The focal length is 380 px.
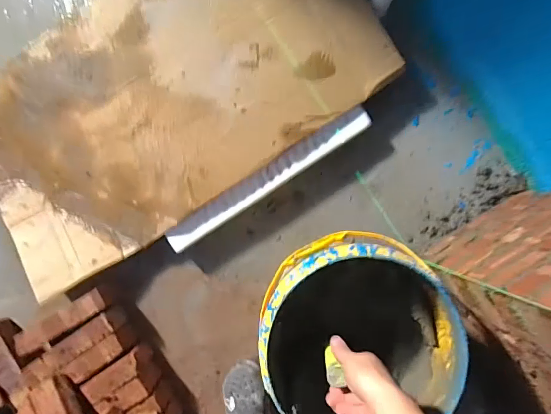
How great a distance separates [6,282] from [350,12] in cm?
98.3

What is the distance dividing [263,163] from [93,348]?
54.4 cm

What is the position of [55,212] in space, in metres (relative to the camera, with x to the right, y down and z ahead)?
(-0.515, 0.013, 0.892)

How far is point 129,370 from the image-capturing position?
2.689ft

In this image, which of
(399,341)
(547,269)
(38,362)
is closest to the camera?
(547,269)

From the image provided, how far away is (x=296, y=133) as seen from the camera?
0.838 m

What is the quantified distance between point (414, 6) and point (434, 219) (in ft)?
1.572

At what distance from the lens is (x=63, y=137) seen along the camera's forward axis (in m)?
0.872

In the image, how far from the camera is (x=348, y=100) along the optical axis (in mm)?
838

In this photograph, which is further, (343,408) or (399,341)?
(399,341)

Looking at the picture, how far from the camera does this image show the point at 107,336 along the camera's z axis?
0.816 meters

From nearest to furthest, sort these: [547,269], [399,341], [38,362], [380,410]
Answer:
[380,410], [547,269], [399,341], [38,362]

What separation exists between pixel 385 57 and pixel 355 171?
0.855 feet

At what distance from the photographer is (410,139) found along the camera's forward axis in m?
0.909

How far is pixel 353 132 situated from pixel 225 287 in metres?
0.472

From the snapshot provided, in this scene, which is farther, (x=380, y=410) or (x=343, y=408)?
(x=343, y=408)

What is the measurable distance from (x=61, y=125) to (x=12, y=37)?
29.5 centimetres

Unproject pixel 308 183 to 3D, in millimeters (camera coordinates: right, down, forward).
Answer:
(80, -56, 920)

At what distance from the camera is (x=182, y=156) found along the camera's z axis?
2.745 feet

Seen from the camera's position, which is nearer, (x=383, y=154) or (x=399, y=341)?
(x=399, y=341)

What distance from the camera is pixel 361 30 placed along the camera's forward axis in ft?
2.695

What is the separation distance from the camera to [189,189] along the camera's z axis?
2.746 ft

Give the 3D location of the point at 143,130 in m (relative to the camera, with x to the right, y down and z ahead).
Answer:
(-0.294, -0.171, 0.848)
